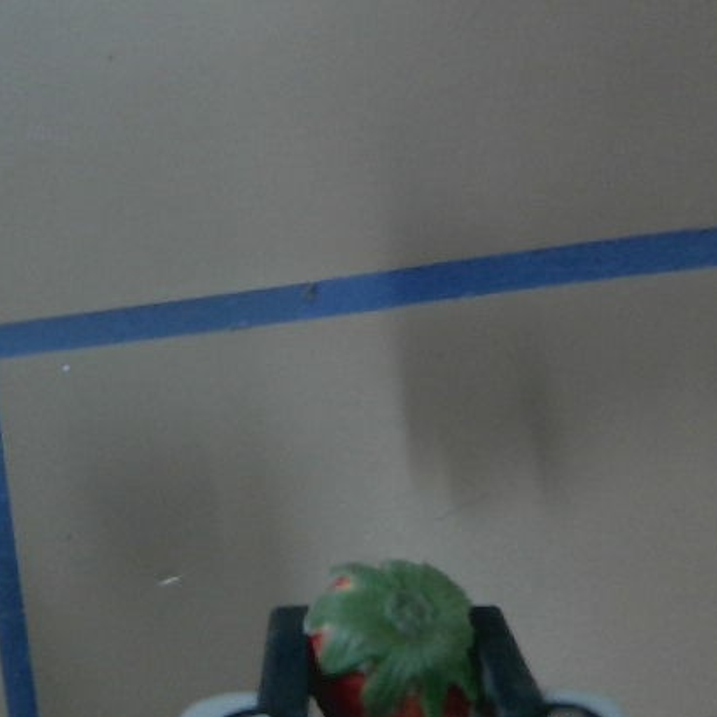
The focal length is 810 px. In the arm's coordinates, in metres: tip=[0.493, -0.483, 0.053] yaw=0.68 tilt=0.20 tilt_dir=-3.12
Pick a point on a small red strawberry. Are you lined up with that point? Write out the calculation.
Small red strawberry: at (389, 630)
Going straight down, the gripper lands at: (386, 658)
Error right in the image ≈ 0.003 m
Error up in the image ≈ 0.012 m
Image right, in the arm's axes = (cos(yaw), sin(yaw)) = (cos(0.68), sin(0.68)) = (0.778, 0.629)
Image up, in the arm's axes = (-sin(yaw), cos(yaw)) = (-0.629, 0.778)
Move = error right × image right + error up × image up = 0.003 × (0.778, 0.629) + 0.012 × (-0.629, 0.778) = (-0.005, 0.011) m
New position = tip + move = (0.493, -0.483) + (-0.005, 0.011) = (0.488, -0.472) m
Distance to move = √((-0.005)² + 0.011²) = 0.012 m
Lined up (within 0.02 m)? 0.012 < 0.02, so yes
